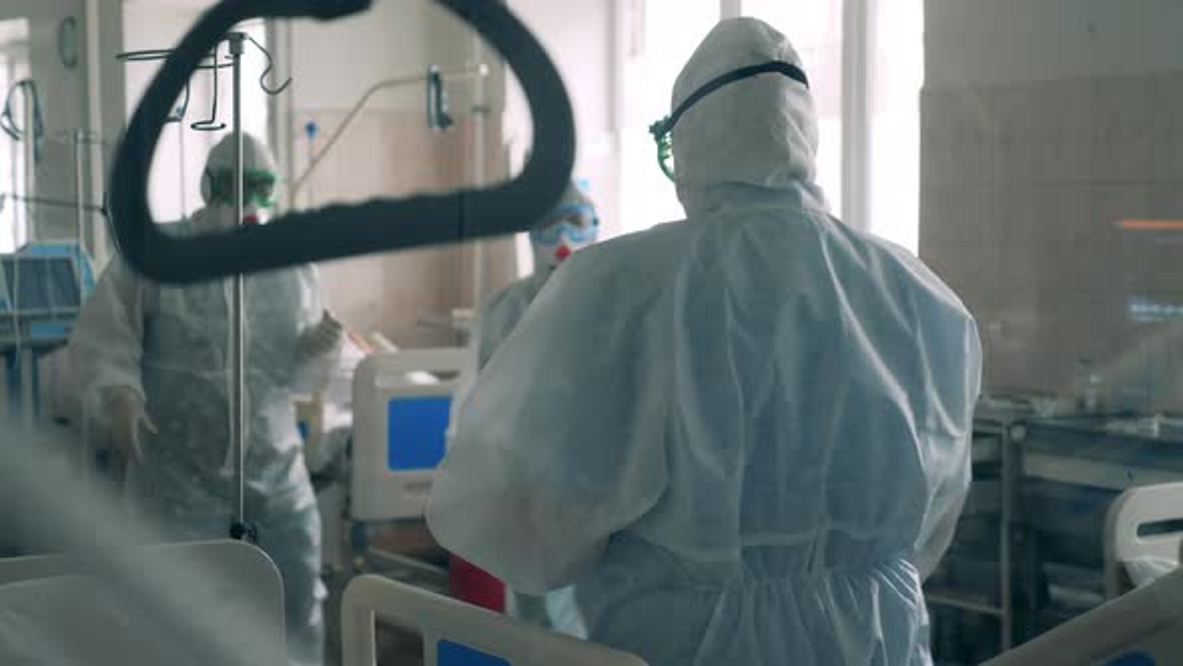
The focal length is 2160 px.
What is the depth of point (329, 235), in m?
2.95
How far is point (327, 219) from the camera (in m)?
2.96
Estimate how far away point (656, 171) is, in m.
5.02
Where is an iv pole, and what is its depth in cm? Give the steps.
Position in the image: (239, 317)
Edges: (235, 33), (239, 538)
Apparent size = √((239 − 235)² + (538 − 33)²) = 505 px
Actual size ≈ 94.4 cm
Distance from the camera = focal length × actual size ÷ apparent size = 2160 × 94.4 ÷ 505 = 403.8 cm
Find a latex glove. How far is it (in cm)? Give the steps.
Position in the image: (129, 422)
Edges: (119, 388), (137, 462)
Apparent size = √((137 − 119)² + (462 − 388)²) = 76 px
Actual size ≈ 13.6 cm
Distance from the camera = focal length × actual size ÷ apparent size = 2160 × 13.6 ÷ 76 = 386.5 cm
